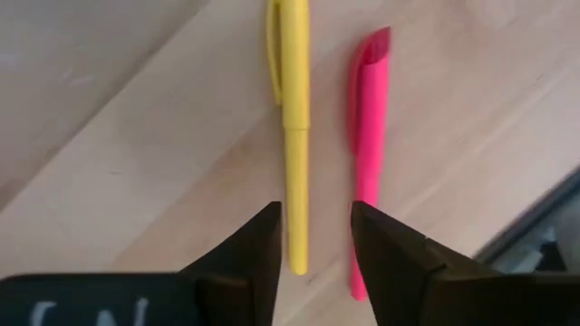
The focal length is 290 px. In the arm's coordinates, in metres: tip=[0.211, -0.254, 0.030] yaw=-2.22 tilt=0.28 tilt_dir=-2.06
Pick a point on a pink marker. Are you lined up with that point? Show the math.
Pink marker: at (371, 155)
Spot straight below the gripper: (299, 191)
Offset right in the image ~ 0.032 m
Offset up in the image ~ 0.016 m
Image right, in the arm's axes = (cos(yaw), sin(yaw)) = (cos(-2.22), sin(-2.22)) = (-0.605, -0.797)
Image up, in the arm's axes = (-sin(yaw), cos(yaw)) = (0.797, -0.605)
Move = offset right * image right + offset up * image up = 0.032 * (-0.605, -0.797) + 0.016 * (0.797, -0.605) = (-0.007, -0.035) m
Target = tip + move = (0.211, -0.254) + (-0.007, -0.035) = (0.204, -0.289) m
Length of the move = sqrt((-0.007)**2 + (-0.035)**2) = 0.036 m
Lined up (within 0.02 m)? 0.036 >= 0.02, so no
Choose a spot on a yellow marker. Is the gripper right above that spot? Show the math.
Yellow marker: at (292, 136)
Spot straight below the gripper: (299, 191)
Offset right in the image ~ -0.003 m
Offset up in the image ~ 0.025 m
Image right, in the arm's axes = (cos(yaw), sin(yaw)) = (cos(-2.22), sin(-2.22)) = (-0.605, -0.797)
Image up, in the arm's axes = (-sin(yaw), cos(yaw)) = (0.797, -0.605)
Move = offset right * image right + offset up * image up = -0.003 * (-0.605, -0.797) + 0.025 * (0.797, -0.605) = (0.022, -0.013) m
Target = tip + move = (0.211, -0.254) + (0.022, -0.013) = (0.233, -0.267) m
Length of the move = sqrt(0.022**2 + (-0.013)**2) = 0.026 m
Lined up (within 0.02 m)? 0.026 >= 0.02, so no
